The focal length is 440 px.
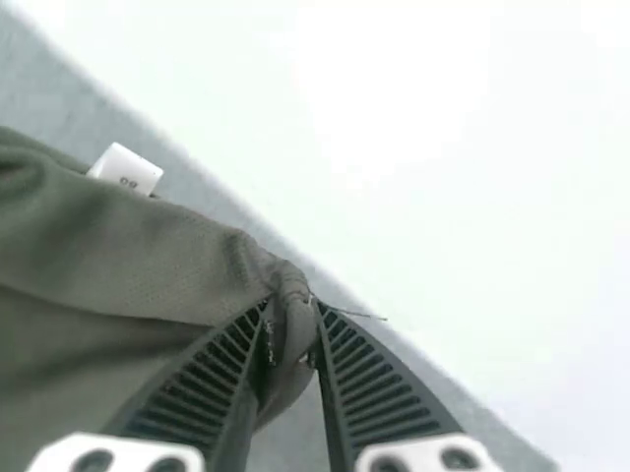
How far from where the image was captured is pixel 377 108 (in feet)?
1.418

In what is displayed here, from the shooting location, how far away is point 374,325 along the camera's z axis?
20.93 inches

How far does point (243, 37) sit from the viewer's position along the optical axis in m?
0.445

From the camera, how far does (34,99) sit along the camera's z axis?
0.411 m

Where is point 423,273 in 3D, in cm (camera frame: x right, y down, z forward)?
(11.2, 4.2, 50.4)

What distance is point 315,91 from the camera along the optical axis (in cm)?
44.4

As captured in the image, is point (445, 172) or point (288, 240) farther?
point (288, 240)

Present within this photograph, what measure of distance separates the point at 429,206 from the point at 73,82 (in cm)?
38.1

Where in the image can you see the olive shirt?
(119, 276)

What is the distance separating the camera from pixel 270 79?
455 millimetres

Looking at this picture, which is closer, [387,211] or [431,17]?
[431,17]

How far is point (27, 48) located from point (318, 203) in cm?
32.4

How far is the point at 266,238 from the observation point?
19.62 inches

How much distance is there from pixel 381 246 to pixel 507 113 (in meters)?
0.187

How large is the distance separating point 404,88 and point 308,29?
0.348 feet

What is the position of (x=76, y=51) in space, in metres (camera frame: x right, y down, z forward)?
(-0.254, -0.189, 0.455)

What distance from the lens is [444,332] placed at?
0.533m

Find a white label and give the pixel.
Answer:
(124,170)

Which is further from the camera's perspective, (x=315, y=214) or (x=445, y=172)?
(x=315, y=214)
